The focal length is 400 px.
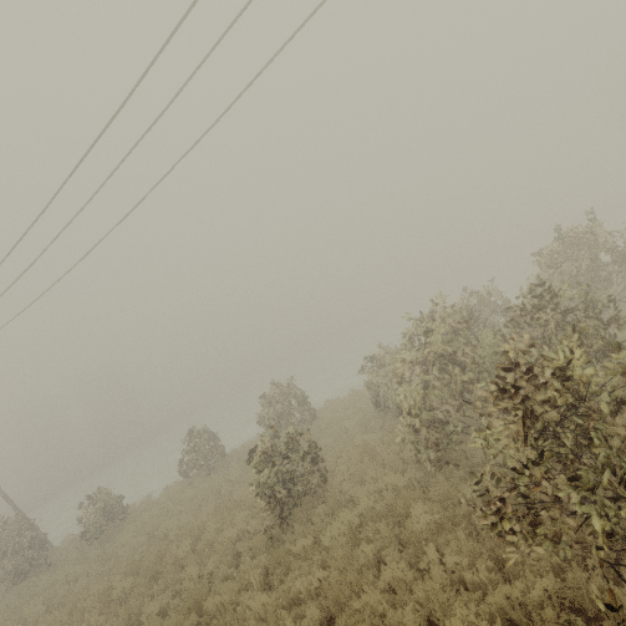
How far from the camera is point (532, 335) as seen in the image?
30.1ft

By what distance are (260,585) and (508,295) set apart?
28722 millimetres

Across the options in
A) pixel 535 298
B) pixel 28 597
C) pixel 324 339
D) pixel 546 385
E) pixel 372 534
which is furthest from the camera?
pixel 324 339

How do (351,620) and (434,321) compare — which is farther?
(434,321)

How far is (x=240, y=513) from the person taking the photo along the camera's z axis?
42.3 feet

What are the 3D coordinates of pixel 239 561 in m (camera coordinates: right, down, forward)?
(-2.03, 6.65, 11.15)

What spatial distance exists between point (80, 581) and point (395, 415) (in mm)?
12037

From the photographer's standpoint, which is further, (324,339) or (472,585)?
(324,339)

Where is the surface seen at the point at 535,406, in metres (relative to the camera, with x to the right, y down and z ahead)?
(2.61, 1.08, 5.00)

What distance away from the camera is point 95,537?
18104 millimetres

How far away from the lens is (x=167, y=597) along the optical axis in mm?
10310

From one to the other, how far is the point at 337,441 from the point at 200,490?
6.06m

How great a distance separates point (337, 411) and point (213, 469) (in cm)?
683

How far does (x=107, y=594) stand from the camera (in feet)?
38.3

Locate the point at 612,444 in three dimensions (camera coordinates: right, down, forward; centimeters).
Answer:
(329, 143, 477)

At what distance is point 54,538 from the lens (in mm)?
26042

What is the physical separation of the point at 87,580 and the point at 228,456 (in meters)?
7.62

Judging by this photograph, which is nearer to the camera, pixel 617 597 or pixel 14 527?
pixel 617 597

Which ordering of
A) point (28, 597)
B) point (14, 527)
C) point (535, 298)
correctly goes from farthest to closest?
point (14, 527) → point (28, 597) → point (535, 298)

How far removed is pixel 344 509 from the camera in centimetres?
993

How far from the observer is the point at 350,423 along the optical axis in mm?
16312

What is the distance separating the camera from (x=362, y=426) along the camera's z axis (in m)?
16.1
